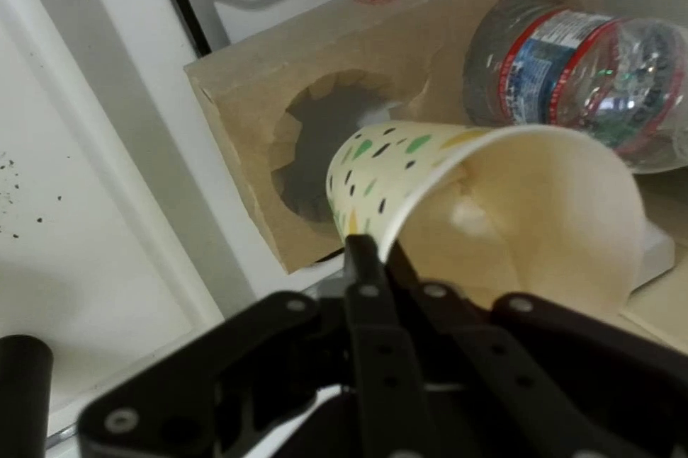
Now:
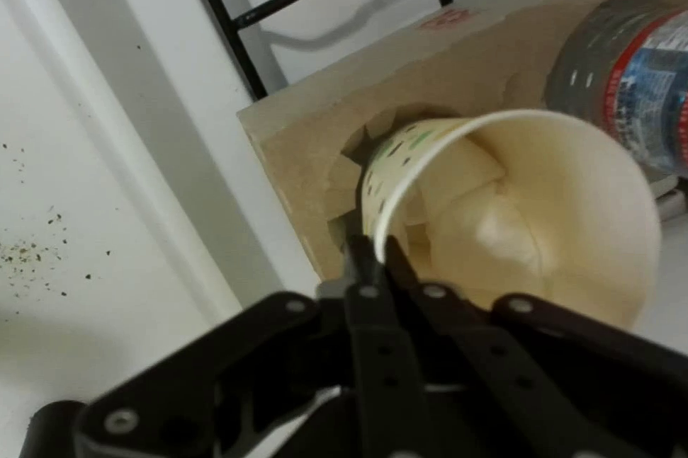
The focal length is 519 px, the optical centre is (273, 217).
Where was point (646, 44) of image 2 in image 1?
[533, 36]
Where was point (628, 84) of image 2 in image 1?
[517, 68]
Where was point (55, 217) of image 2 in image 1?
[7, 163]
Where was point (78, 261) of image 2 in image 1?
[29, 205]
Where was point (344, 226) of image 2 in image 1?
[283, 176]
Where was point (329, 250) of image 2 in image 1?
[271, 199]
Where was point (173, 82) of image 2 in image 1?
[121, 34]
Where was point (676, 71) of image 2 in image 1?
[552, 61]
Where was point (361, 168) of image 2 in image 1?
[299, 128]
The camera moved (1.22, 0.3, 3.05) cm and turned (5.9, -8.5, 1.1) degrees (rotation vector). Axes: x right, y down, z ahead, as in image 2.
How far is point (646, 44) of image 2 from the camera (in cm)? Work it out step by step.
Match in image 1: (533, 36)
Lens distortion: small
Corrected for the turn = (533, 36) rotated by (-5.9, 8.5, -1.1) degrees = (624, 75)
Parallax in y = 75 − 44 = 31 px
Pixels from centre = 75 − 217 = -142 px
Depth = (focal length × move down − pixels from centre × move ahead) ÷ parallax = (519 × 0.3 − (-142) × 3.05) ÷ 31 = (155.7 − (-433.1)) ÷ 31 = 588.8 ÷ 31 = 19.0 cm
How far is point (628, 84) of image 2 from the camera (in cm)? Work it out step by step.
Match in image 1: (517, 68)
Lens distortion: small
Corrected for the turn = (517, 68) rotated by (-5.9, 8.5, -1.1) degrees = (608, 109)
Parallax in y = 109 − 84 = 25 px
Pixels from centre = 109 − 217 = -108 px
Depth = (focal length × move down − pixels from centre × move ahead) ÷ parallax = (519 × 0.3 − (-108) × 3.05) ÷ 25 = (155.7 − (-329.4)) ÷ 25 = 485.1 ÷ 25 = 19.4 cm
